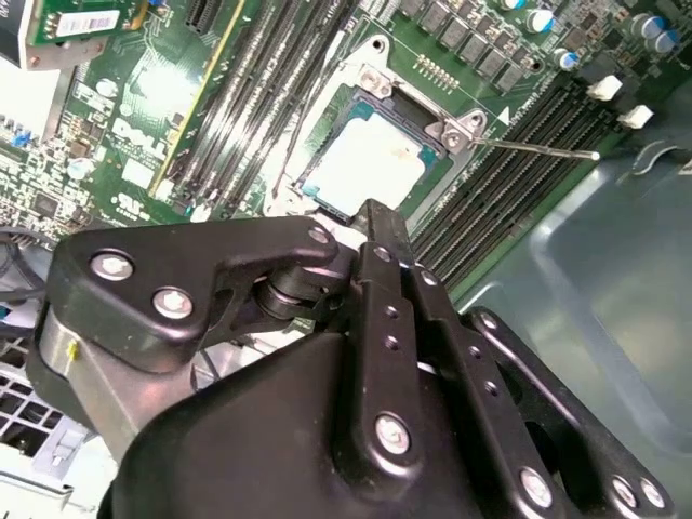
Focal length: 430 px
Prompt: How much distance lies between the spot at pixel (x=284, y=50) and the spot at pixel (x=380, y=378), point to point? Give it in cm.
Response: 15.8 cm

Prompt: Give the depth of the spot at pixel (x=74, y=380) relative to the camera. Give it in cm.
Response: 7.4 cm

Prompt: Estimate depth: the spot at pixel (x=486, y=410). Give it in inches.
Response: 3.1 in

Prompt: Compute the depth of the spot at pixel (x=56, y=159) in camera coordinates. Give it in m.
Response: 0.214 m

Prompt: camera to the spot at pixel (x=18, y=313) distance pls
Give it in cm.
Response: 27.2 cm

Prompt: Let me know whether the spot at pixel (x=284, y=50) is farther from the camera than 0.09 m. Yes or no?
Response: yes

